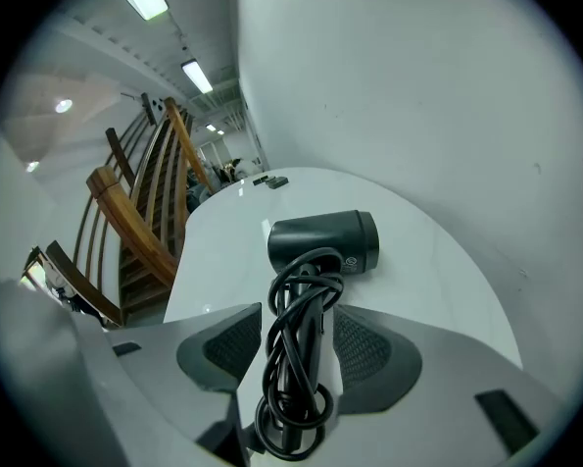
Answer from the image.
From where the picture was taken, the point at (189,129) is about 2.69 metres away.
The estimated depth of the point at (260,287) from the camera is 0.20 metres.
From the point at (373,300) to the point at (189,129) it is 4.36 metres.
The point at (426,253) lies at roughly 0.15 metres from the camera.
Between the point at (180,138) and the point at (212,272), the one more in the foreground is the point at (212,272).
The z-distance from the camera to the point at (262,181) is 0.65 metres.
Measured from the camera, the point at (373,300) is 0.14 metres away.
